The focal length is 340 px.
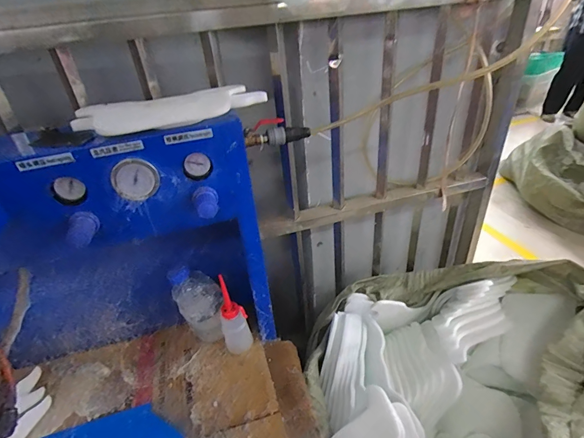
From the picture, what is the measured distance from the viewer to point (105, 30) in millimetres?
518

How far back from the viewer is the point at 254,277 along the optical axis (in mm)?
596

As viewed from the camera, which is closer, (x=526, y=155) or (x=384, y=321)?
(x=384, y=321)

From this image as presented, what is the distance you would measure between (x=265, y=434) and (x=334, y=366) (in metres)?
0.191

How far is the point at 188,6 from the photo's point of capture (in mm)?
542

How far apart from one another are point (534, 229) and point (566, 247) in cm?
17.6

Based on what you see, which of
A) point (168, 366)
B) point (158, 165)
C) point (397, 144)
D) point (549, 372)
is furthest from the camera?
point (397, 144)

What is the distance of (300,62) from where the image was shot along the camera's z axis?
1.937 feet

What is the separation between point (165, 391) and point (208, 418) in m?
0.102

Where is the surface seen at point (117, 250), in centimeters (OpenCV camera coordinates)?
(-30.4, 5.5, 60.0)

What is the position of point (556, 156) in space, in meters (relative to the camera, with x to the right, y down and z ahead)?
(1.390, -0.327, 1.814)

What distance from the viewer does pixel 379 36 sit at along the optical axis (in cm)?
58.8

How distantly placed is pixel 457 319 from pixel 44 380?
0.786 m

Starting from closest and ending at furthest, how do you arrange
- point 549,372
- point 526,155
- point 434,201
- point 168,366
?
point 549,372
point 168,366
point 434,201
point 526,155

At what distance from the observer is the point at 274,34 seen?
1.726ft

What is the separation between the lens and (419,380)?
2.087ft

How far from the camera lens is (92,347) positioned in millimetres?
698

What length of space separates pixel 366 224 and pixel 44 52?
0.685 meters

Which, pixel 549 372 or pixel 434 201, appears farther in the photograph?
pixel 434 201

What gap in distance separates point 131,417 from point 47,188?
1.312 feet

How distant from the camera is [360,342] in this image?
711mm

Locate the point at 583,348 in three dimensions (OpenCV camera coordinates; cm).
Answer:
(45.9, 20.4, 54.3)

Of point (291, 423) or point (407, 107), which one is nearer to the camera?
point (291, 423)
